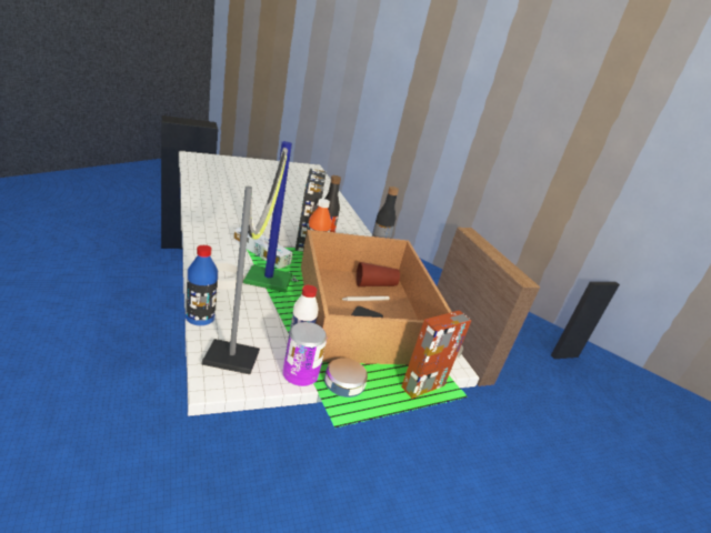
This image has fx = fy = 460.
The difference in camera distance, the surface at column 158, row 331 minus the bottle at column 387, row 215, is 3.0 ft.
Relative to the camera, the box at column 310, row 203 sits at a depth of 4.4 ft.
The z-distance from the camera to the surface at column 268, row 445 is 6.1 ft.
